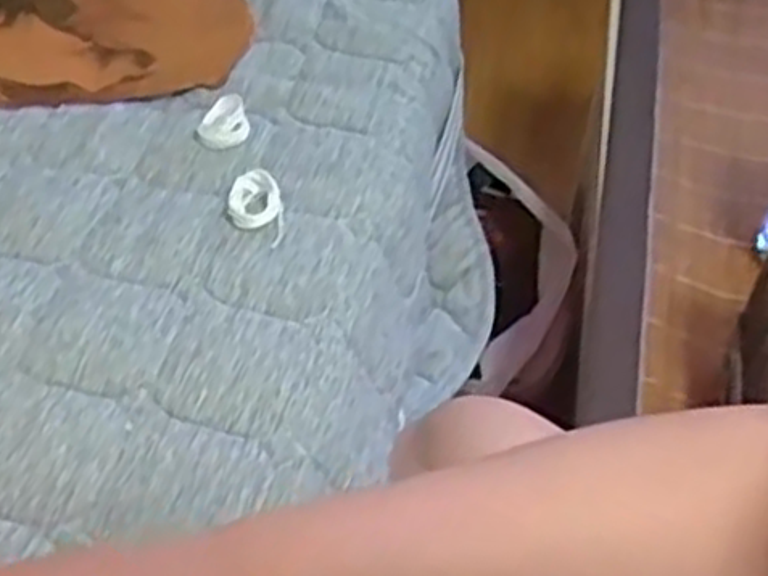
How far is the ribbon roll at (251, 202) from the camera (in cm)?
52.2
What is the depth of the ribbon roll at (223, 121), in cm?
56.2
